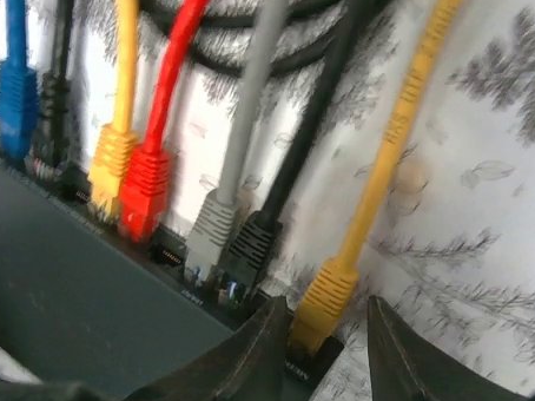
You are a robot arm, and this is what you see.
From the image, the width of the red plug at (x=144, y=195) is estimated at 0.015 metres.
The true width of the end yellow plug at (x=324, y=302) is 0.013 metres.
